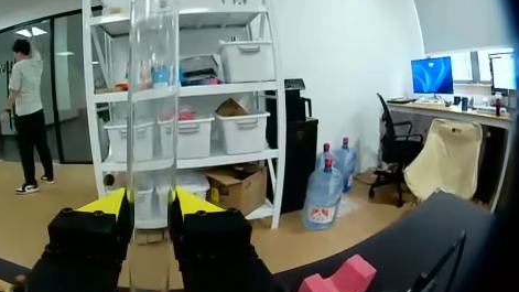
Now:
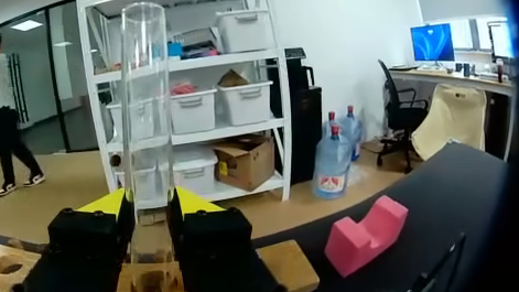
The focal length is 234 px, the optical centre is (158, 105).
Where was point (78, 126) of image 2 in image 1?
[74, 136]
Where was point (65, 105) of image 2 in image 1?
[62, 115]
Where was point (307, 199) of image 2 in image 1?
[296, 229]
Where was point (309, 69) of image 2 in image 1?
[307, 101]
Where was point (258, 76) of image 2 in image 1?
[256, 106]
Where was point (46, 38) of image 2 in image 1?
[49, 46]
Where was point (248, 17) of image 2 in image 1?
[251, 48]
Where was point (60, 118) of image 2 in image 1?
[56, 127]
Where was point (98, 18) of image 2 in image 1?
[102, 36]
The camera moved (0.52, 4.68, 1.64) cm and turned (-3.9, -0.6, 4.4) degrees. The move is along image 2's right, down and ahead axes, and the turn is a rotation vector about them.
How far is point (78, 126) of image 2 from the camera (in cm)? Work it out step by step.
In image 1: (74, 136)
Lens distortion: small
With the camera's turn undone = (74, 136) rotated by (3.9, 0.6, -4.4) degrees = (79, 126)
Parallax in x = 79 - 78 = 1 px, too small to triangulate
Depth ≈ 331.7 cm
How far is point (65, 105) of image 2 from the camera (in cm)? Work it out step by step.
In image 1: (62, 115)
Lens distortion: too large to triangulate
Depth ≈ 329.2 cm
